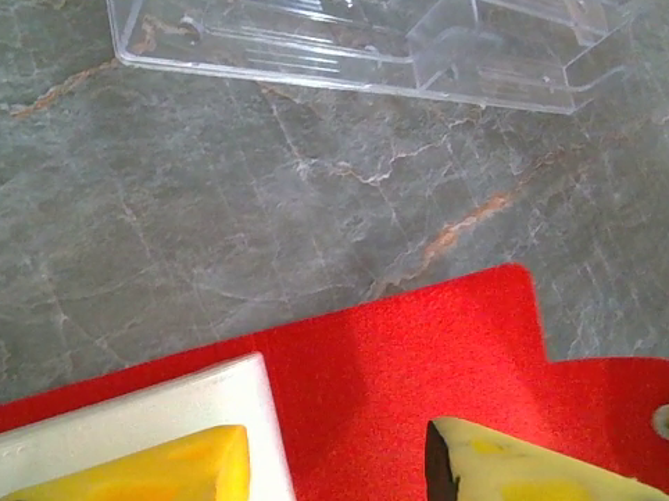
In this picture, how far from the camera is the spot at (598, 303)? Roughly is fine. Approximately 227 mm.
Determine the distance from the spot at (124, 196) to the spot at (598, 303). Roughly is fine. Approximately 191 mm.
How long would a straight line from the spot at (554, 258) to the spot at (611, 89) be? Roughly is fine. Approximately 115 mm.
Is the spot at (554, 258) less than 300 mm from the camera? Yes or no? Yes.
